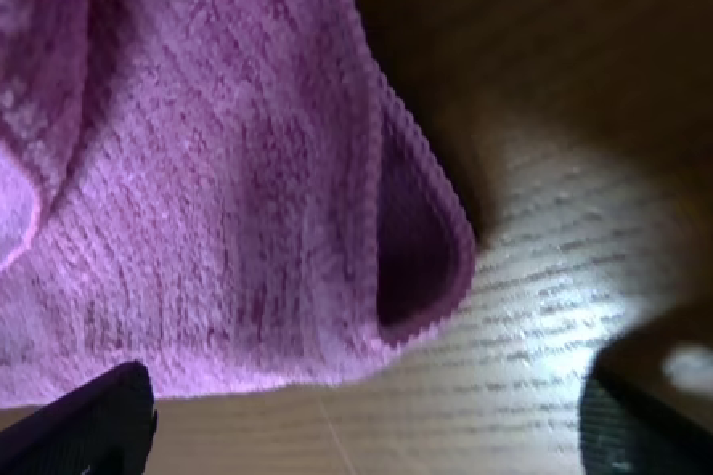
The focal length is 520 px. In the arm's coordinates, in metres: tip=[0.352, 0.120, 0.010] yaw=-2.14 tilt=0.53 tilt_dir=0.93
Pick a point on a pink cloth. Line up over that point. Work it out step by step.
Pink cloth: at (162, 199)
Going straight down, the gripper lands at: (419, 338)
Offset right in the image ≈ -0.065 m
Offset up in the image ≈ 0.024 m
Image right, in the arm's axes = (cos(yaw), sin(yaw)) = (cos(-2.14), sin(-2.14)) = (-0.539, -0.842)
Image up, in the arm's axes = (-sin(yaw), cos(yaw)) = (0.842, -0.539)
Move = offset right × image right + offset up × image up = -0.065 × (-0.539, -0.842) + 0.024 × (0.842, -0.539) = (0.055, 0.042) m
New position = tip + move = (0.352, 0.120) + (0.055, 0.042) = (0.407, 0.162) m
Distance to move = √(0.055² + 0.042²) = 0.069 m
Lined up before the move (within 0.02 m)? 0.069 ≥ 0.02, so no
